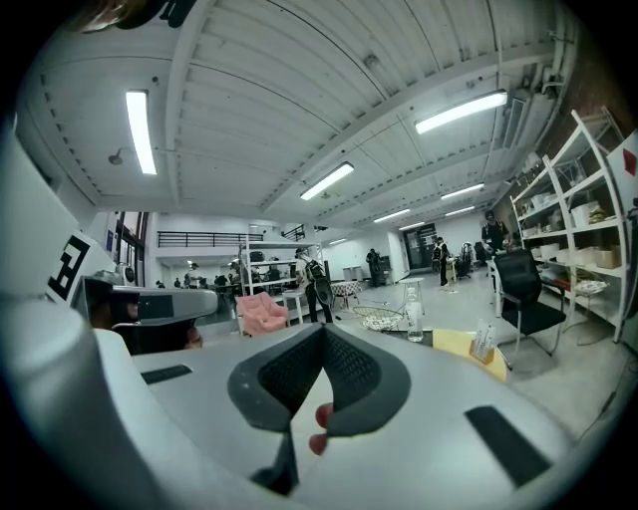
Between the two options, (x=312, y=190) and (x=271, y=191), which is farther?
(x=271, y=191)

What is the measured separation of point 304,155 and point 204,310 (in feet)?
8.513

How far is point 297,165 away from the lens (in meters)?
2.400

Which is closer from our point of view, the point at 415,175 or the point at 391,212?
the point at 415,175

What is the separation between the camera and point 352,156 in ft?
7.618

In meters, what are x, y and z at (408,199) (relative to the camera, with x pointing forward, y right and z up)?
(4.251, 2.719, 1.575)

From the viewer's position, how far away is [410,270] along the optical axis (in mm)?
5567

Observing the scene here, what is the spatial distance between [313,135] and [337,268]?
5745mm

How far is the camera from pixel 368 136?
6.172 ft

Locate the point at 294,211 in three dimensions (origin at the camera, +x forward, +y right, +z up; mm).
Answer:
(4423, -841, 1144)

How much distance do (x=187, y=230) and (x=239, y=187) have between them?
6.495 m

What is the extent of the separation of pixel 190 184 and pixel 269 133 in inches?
75.84

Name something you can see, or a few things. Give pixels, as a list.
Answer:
- red bottle (321, 416)

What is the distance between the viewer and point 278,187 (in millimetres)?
2985

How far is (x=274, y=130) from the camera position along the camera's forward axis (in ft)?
5.282

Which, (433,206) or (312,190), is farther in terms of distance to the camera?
(433,206)

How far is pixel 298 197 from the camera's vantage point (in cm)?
356.4

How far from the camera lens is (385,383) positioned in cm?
6.4
